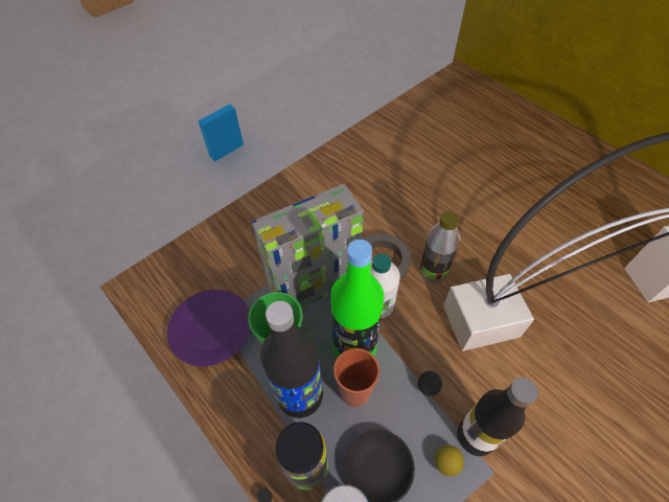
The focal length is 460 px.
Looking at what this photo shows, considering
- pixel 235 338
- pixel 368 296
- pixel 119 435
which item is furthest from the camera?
pixel 119 435

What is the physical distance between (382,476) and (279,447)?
0.655 feet

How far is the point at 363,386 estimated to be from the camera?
2.514 ft

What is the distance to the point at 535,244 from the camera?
0.928 metres

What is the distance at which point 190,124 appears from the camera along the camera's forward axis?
251.7cm

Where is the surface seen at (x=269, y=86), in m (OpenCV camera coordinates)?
(-0.381, -0.961, 2.695)

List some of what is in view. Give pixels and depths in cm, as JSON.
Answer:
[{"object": "bottle", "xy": [497, 417], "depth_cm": 58.1}, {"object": "bowl", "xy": [379, 465], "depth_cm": 69.8}, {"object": "jar", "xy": [302, 455], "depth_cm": 57.4}]

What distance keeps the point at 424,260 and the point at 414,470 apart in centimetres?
35.1

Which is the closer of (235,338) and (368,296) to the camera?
(368,296)

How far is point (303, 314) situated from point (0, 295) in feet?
5.692

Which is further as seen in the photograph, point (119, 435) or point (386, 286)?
point (119, 435)

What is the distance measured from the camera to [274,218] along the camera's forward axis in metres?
0.700

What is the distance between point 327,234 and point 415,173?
41.3 cm

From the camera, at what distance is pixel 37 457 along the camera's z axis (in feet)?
5.186

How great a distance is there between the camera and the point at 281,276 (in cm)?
73.6

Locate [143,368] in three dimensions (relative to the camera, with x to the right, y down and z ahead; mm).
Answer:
(-724, 446, 1751)

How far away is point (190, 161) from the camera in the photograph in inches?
92.95

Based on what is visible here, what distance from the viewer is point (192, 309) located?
84.5 cm
